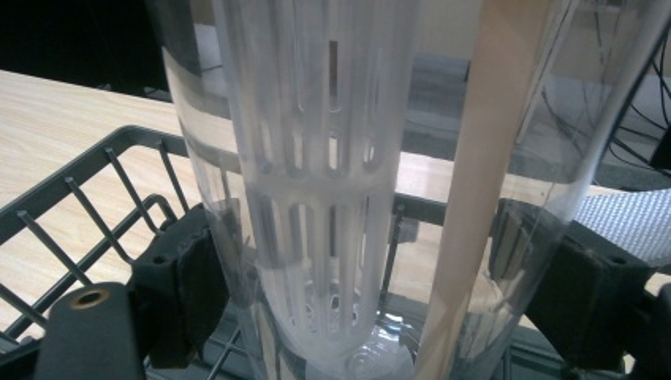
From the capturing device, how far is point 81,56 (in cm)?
114.7

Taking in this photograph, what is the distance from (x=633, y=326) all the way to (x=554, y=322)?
0.014m

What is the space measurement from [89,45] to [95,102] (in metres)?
1.054

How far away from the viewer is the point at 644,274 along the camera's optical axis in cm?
6.3

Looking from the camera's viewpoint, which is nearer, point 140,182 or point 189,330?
point 189,330

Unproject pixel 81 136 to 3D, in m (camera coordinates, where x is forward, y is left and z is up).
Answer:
(0.331, 0.246, 0.051)

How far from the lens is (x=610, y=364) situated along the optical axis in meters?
0.070

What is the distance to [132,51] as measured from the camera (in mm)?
1226

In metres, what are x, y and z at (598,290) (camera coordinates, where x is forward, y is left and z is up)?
(0.065, -0.050, -0.019)

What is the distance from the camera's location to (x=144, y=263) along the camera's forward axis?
64 millimetres

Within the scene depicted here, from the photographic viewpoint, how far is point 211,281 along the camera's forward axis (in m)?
0.078

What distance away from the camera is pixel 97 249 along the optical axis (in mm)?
159

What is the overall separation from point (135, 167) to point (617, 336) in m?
0.329

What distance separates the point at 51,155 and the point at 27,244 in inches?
4.28

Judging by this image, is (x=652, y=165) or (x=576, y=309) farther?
(x=652, y=165)

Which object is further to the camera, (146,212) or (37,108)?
(37,108)

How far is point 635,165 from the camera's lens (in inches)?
47.70

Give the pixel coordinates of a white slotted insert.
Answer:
[325,182]
